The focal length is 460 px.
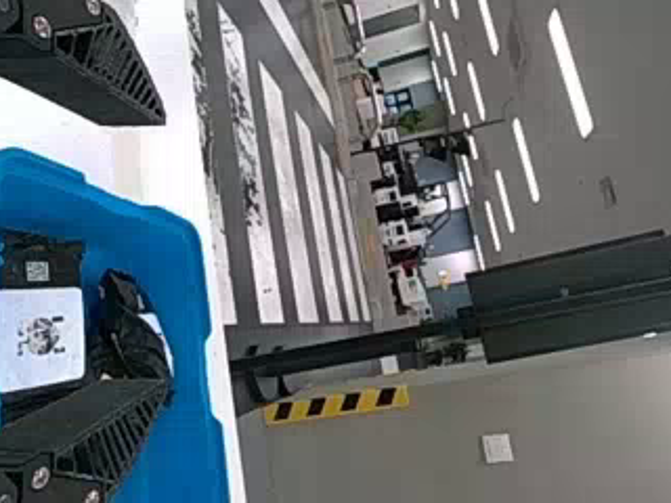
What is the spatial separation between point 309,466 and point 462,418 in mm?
835

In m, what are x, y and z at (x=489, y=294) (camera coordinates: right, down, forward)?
(0.556, 0.156, 1.649)

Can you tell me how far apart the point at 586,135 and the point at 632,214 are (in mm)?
902

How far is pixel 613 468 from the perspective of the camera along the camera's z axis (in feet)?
6.723

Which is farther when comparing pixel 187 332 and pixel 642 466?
pixel 642 466

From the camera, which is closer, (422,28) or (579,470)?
(579,470)

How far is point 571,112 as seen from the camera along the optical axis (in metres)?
4.605

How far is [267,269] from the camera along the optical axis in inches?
119.21

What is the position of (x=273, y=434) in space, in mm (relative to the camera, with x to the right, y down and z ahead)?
(-335, 994, 2458)

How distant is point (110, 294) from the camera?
39.1 centimetres

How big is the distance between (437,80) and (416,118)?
2.530 ft

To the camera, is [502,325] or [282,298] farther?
[282,298]

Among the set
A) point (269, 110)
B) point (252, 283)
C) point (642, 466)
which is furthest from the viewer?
point (269, 110)

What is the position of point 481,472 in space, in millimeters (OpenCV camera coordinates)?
(697, 1062, 2179)

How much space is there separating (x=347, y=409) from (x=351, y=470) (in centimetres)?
30.1

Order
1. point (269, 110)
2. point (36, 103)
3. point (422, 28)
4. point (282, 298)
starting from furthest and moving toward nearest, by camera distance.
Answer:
point (422, 28)
point (269, 110)
point (282, 298)
point (36, 103)

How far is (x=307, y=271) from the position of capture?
12.786 feet

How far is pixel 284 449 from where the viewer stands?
2.431 m

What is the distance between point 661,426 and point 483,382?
771 mm

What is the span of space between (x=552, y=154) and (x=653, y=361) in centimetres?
394.1

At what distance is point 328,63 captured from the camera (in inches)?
278.52

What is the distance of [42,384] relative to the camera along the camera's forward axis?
1.036 ft

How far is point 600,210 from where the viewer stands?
434.9 centimetres
